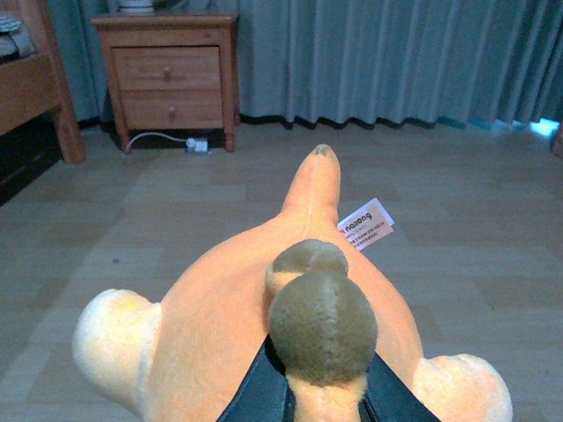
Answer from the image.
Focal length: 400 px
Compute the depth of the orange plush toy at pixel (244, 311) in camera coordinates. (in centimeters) About 10.4 cm from the camera.
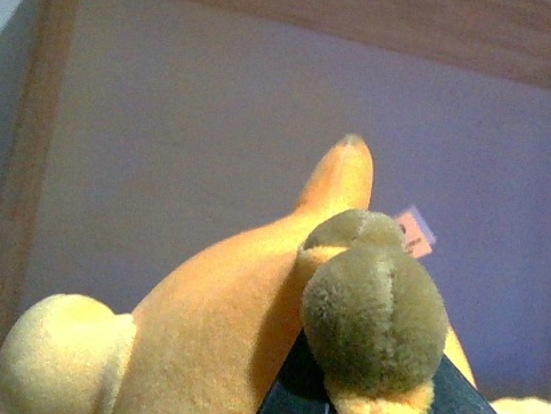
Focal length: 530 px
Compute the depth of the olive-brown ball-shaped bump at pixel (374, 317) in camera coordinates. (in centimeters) About 7.1 cm from the camera.
